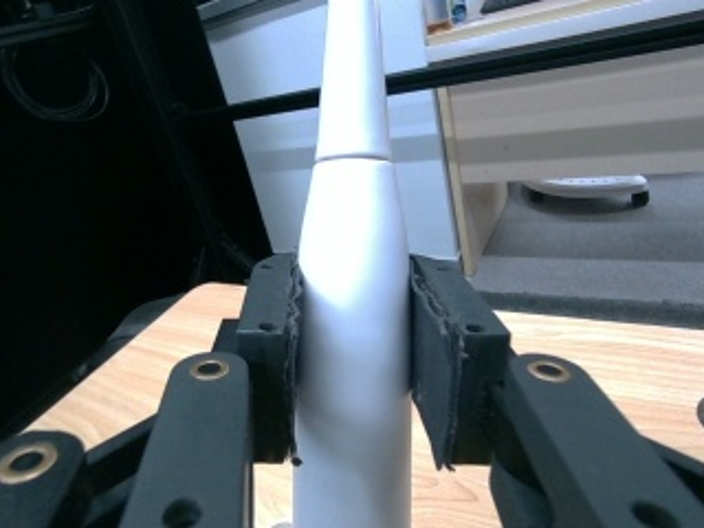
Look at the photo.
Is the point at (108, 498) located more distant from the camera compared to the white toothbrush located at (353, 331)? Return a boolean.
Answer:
False
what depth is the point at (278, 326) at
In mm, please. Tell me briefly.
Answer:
The camera is separated from the point at (278, 326) by 74mm.
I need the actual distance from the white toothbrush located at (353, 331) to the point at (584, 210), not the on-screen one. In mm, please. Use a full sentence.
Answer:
In the real scene, the white toothbrush located at (353, 331) and the point at (584, 210) are separated by 1854mm, point to point.
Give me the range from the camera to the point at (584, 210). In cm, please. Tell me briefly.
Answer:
The point at (584, 210) is at a depth of 174.8cm.
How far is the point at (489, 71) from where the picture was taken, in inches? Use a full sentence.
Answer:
In this image, the depth of the point at (489, 71) is roughly 27.3in.
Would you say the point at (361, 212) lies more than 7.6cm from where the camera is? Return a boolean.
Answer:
True
